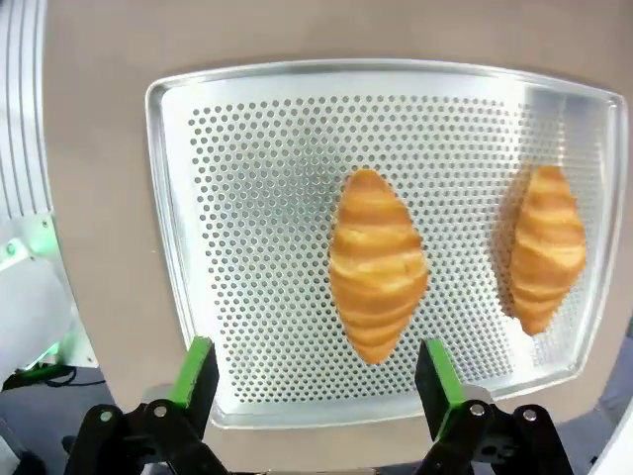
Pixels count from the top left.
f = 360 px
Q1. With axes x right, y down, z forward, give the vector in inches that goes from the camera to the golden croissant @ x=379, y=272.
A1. (1.5, 0.7, 8.8)

